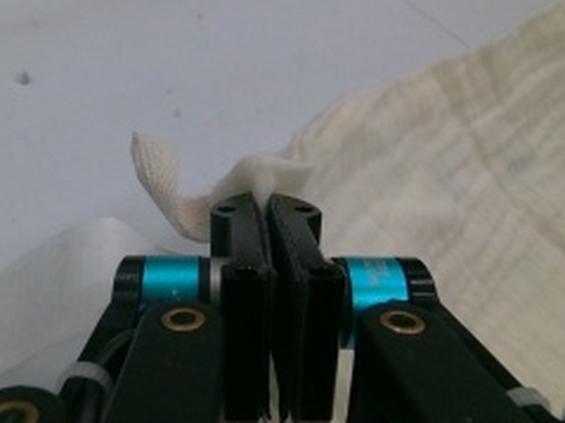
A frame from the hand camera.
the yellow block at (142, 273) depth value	no yellow block in this image
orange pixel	not in view
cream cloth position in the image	(516, 168)
